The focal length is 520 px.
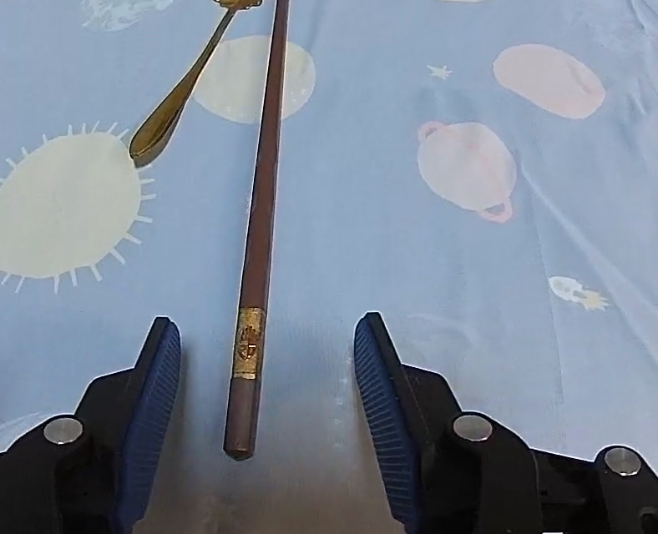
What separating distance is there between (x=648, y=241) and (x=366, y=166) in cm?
10.3

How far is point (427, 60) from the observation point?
192 millimetres

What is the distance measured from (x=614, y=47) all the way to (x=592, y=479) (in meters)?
0.207

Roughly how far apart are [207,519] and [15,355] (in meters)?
0.074

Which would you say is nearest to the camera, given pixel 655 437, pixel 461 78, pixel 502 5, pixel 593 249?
pixel 655 437

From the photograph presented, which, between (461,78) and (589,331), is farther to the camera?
(461,78)

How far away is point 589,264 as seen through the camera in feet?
0.495

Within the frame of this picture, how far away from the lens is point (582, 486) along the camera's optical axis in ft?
0.246

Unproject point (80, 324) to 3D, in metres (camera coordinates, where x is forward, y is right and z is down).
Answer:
(0.138, -0.072, 0.018)

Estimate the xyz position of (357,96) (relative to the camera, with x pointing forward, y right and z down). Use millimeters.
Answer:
(181, 11, -62)

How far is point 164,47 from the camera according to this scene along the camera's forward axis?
194 mm

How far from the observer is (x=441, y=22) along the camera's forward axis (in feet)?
0.670

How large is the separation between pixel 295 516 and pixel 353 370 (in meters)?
0.041

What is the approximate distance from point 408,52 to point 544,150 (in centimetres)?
6.7

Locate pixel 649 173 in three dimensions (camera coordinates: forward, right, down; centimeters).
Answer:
(16.8, 12.3, -3.1)

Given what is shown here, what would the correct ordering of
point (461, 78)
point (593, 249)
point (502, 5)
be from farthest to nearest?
point (502, 5), point (461, 78), point (593, 249)

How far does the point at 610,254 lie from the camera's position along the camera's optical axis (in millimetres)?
152

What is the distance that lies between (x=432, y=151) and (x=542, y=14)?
4.40 inches

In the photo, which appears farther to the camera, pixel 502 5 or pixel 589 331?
pixel 502 5

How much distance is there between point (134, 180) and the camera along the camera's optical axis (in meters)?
0.162

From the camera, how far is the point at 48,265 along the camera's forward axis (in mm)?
147

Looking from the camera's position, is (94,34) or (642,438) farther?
(94,34)

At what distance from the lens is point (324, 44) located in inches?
7.67
